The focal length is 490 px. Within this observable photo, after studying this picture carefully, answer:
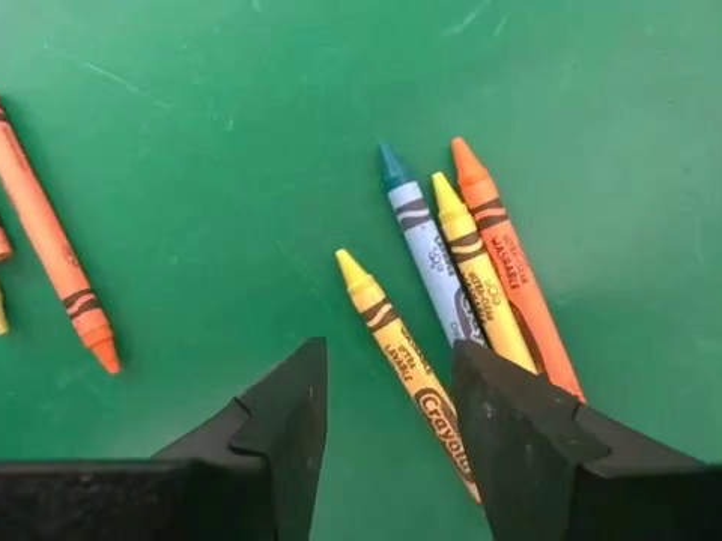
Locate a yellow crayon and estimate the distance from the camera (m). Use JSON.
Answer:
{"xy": [391, 338], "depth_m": 0.131}

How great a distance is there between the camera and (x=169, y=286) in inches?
5.56

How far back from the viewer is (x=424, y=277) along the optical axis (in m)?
0.132

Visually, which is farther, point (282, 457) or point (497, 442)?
point (497, 442)

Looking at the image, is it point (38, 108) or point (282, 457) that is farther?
point (38, 108)

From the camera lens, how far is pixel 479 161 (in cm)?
13.5

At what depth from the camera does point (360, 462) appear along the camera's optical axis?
140mm

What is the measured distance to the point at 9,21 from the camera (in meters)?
0.141

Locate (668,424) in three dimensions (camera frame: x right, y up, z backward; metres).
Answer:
(0.085, -0.043, -0.135)

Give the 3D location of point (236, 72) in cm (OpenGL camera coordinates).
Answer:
(-3.5, 5.6, -13.8)

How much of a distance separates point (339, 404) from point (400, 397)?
0.058ft

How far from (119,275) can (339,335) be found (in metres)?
0.068

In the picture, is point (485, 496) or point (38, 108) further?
point (38, 108)

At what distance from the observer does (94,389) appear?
143mm

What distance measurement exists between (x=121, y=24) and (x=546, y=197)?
131 mm

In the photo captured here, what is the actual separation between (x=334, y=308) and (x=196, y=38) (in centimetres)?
8.7

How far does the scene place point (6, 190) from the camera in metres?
0.136

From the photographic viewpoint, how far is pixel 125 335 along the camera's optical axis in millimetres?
142
